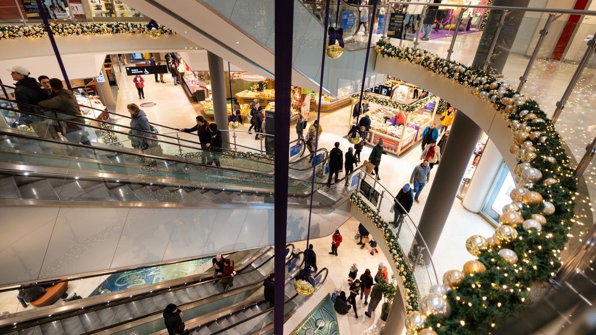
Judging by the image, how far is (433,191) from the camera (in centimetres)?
571

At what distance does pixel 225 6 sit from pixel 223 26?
45cm

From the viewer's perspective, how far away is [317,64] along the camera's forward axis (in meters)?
5.96

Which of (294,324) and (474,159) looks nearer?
(294,324)

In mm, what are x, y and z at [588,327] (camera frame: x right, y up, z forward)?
(1265, -697, 1255)

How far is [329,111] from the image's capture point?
15820 millimetres

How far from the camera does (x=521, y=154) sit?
7.59 ft

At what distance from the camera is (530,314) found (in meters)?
1.48

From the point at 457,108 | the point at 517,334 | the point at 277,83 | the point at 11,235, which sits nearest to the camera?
the point at 517,334

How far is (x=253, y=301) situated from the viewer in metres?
6.34

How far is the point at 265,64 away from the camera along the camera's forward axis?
20.5 feet

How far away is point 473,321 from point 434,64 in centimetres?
463

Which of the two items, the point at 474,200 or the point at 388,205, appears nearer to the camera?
the point at 388,205

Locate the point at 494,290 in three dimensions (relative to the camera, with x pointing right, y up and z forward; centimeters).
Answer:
(98, -61, 144)

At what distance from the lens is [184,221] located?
4.54 meters

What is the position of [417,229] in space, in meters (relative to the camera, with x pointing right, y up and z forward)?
(2.01, -1.04, 4.84)

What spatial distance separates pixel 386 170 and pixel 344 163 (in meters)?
1.89

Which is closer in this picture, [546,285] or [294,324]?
[546,285]

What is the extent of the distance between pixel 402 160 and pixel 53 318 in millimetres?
10509

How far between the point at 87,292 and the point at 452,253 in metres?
8.39

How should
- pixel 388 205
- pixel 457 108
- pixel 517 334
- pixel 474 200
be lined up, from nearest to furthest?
pixel 517 334, pixel 457 108, pixel 388 205, pixel 474 200

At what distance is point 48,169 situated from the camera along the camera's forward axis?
3.62m

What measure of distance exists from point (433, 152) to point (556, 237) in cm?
712
